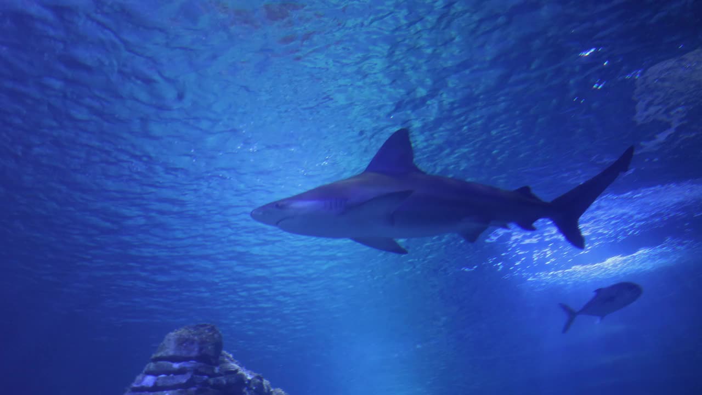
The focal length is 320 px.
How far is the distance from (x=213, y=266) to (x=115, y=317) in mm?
10846

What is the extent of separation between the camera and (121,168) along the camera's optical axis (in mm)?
11047

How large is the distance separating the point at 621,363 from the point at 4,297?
6135cm

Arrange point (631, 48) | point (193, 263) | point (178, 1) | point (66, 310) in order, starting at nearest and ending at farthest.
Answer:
point (178, 1), point (631, 48), point (193, 263), point (66, 310)

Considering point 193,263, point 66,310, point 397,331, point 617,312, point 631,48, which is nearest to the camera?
point 631,48

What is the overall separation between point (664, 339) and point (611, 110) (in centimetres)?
4909

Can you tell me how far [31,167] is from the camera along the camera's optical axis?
1094 cm

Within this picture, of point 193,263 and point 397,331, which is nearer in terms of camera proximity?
point 193,263

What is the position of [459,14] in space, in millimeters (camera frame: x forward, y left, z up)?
(7738, -2631, 4443)

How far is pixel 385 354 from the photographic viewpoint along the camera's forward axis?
35906 millimetres

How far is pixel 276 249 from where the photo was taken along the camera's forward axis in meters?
15.9

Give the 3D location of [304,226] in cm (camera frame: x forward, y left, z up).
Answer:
(346, 51, -32)

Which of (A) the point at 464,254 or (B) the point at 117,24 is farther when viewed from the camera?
(A) the point at 464,254

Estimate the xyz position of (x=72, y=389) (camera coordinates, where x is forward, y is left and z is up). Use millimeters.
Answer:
(29500, 25776, -17802)

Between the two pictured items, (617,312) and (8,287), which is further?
(617,312)

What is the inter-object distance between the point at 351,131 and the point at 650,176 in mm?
14107

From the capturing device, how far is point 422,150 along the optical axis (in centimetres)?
1155

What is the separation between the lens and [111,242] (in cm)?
1470

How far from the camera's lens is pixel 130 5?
6957mm

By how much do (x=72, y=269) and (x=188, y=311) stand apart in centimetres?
740

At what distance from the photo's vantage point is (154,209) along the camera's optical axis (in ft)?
42.5

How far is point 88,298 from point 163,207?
1190cm

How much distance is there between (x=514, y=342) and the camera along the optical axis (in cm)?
3653
